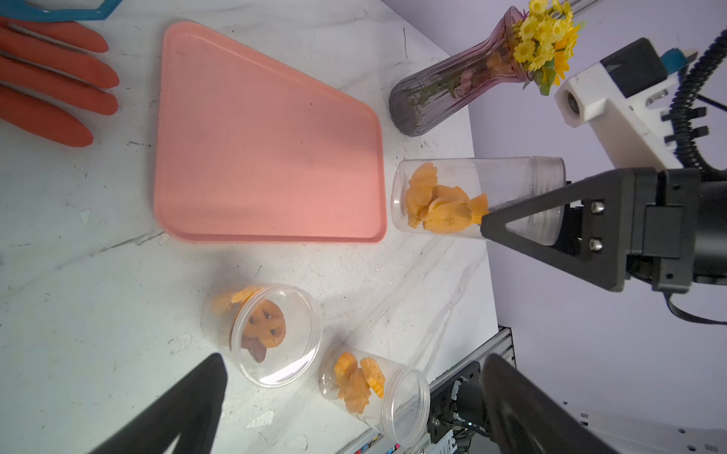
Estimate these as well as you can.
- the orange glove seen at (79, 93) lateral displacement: 0.222 m to the left
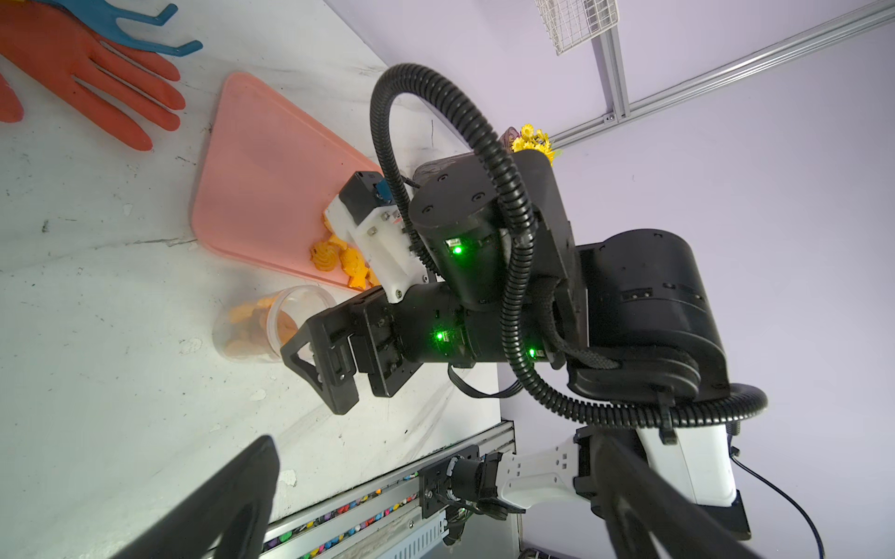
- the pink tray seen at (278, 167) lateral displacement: 0.209 m to the left
